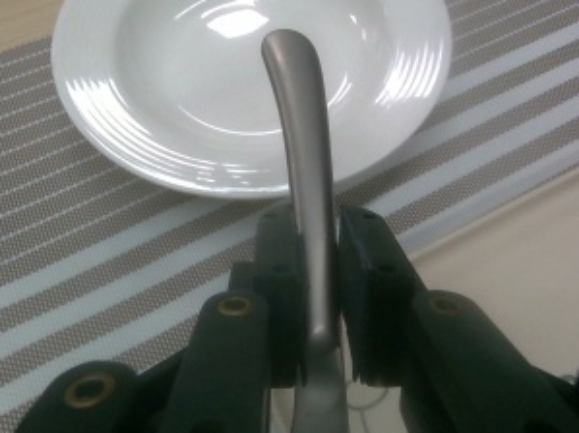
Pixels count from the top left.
**So which is further, the plate at pixel (159, 99) or the metal utensil at pixel (303, 167)?**
the plate

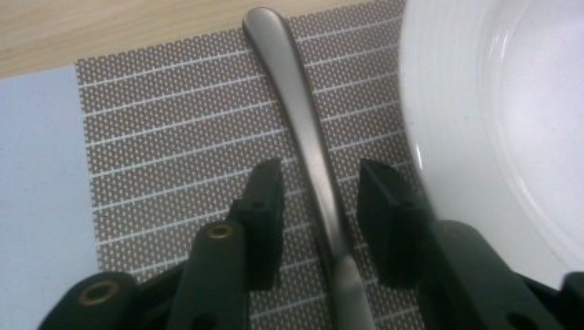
**So which is further, the white plate at pixel (496, 110) or the table at pixel (137, 33)?**
the table

